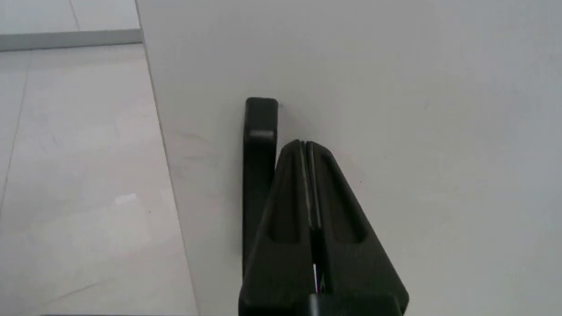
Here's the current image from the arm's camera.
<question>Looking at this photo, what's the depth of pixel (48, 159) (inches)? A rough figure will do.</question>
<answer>40</answer>
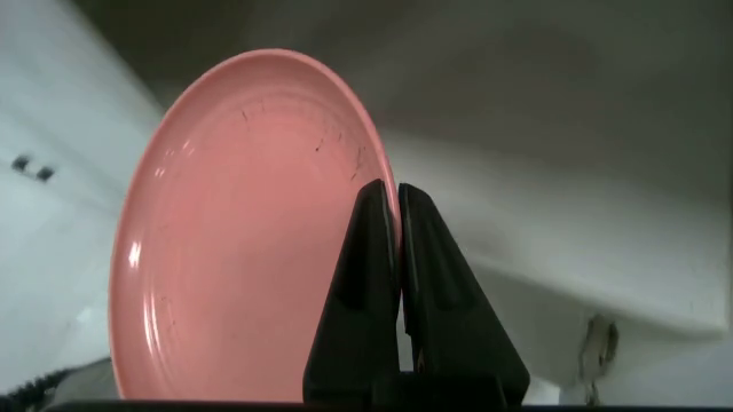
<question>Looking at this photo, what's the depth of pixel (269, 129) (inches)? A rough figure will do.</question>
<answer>6</answer>
